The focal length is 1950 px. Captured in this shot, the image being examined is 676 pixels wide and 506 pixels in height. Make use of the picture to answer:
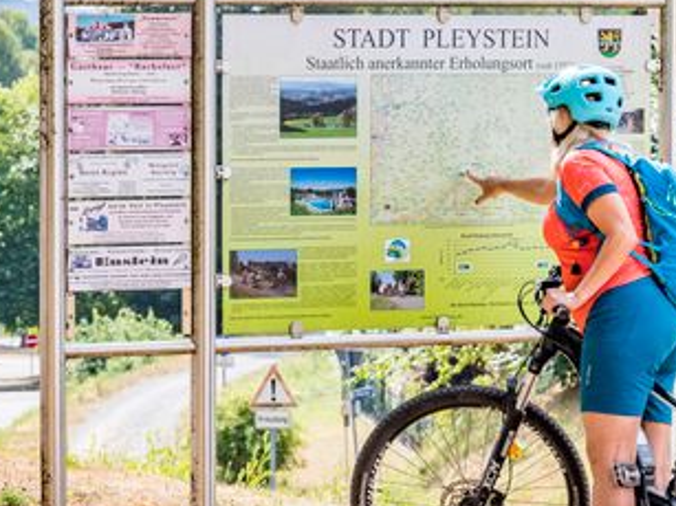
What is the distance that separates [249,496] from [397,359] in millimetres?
10680

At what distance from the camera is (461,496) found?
758 cm

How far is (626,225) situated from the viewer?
691 centimetres

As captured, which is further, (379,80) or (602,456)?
(379,80)

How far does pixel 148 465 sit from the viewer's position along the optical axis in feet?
48.6

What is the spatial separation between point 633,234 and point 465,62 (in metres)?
1.95

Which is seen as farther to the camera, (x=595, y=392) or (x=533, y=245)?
(x=533, y=245)

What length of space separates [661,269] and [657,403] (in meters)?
0.66

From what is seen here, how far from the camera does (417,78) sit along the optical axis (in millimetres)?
8604

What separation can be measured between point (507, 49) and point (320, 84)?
886 millimetres

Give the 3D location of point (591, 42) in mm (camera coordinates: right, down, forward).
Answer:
(1153, -958, 8807)

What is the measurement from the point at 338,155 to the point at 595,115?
1.59 meters

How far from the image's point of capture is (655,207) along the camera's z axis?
7.12 m

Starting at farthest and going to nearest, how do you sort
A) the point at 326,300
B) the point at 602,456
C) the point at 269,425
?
the point at 269,425
the point at 326,300
the point at 602,456

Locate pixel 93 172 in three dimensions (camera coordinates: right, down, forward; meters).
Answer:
(-1.01, -0.33, 8.12)

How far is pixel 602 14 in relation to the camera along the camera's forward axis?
348 inches

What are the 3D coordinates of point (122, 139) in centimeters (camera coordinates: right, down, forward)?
(-89, -47, 814)

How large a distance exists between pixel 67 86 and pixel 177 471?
6.52 metres

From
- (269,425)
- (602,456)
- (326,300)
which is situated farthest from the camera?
(269,425)

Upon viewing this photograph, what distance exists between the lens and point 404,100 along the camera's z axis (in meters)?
8.59

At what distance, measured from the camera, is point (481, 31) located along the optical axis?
8656 mm

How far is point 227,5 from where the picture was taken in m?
8.33

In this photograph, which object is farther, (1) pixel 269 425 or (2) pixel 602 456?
(1) pixel 269 425
